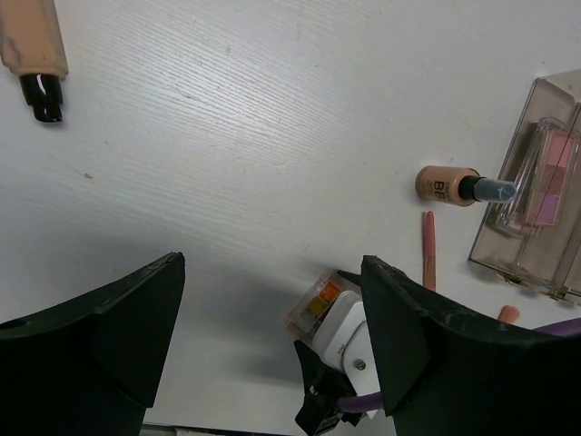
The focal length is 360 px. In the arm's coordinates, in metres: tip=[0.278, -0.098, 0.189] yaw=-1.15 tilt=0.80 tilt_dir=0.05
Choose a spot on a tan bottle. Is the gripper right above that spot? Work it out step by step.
Tan bottle: at (31, 47)
Spot straight below the gripper: (207, 210)
Gap right in the image: about -0.116 m
Gap up in the image: about 0.115 m
Image right, in the arm's axes = (cos(yaw), sin(yaw)) = (cos(-1.15), sin(-1.15)) = (0.408, -0.913)
Image up, in the arm's axes = (-sin(yaw), cos(yaw)) = (0.913, 0.408)
Move = gap right * image right + gap up * image up = -0.116 * (0.408, -0.913) + 0.115 * (0.913, 0.408) = (0.058, 0.153) m
Target = tip + move = (0.278, -0.098) + (0.058, 0.153) = (0.336, 0.055) m
Distance to move = sqrt(0.058^2 + 0.153^2) = 0.164 m
Lined up (within 0.02 m)? 0.164 >= 0.02, so no
